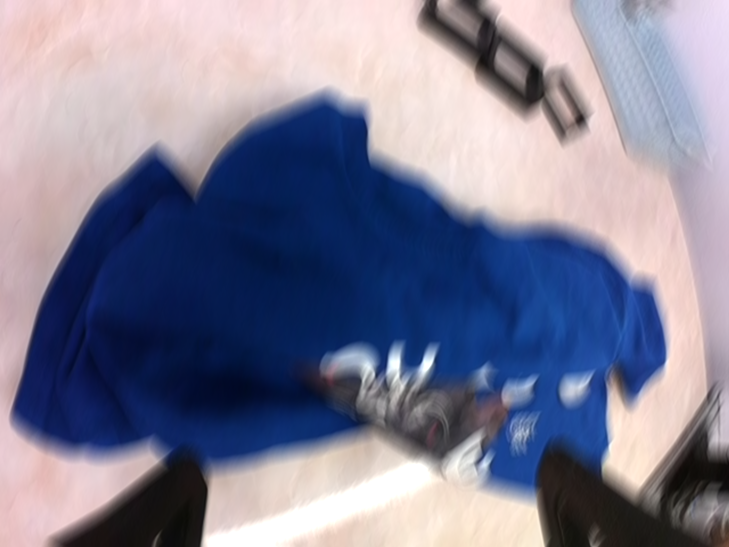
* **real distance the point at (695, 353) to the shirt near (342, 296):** 62.9 centimetres
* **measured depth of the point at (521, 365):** 22.7 centimetres
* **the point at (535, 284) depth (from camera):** 23.8 centimetres
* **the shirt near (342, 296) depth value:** 18.2 centimetres
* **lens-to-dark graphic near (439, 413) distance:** 22.2 centimetres
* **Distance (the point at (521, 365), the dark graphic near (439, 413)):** 5.9 centimetres
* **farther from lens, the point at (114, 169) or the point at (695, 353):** The point at (695, 353)
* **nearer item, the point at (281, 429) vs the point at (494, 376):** The point at (281, 429)
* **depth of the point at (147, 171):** 19.4 centimetres
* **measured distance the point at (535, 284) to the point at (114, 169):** 26.3 centimetres
